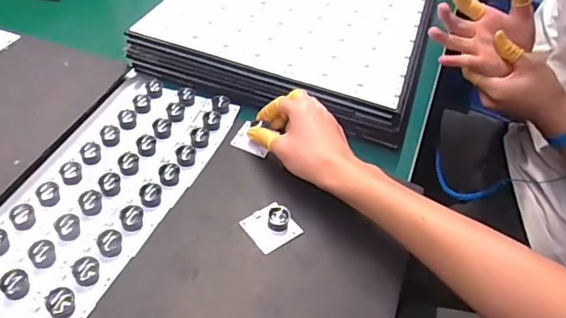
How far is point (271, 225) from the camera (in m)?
0.47
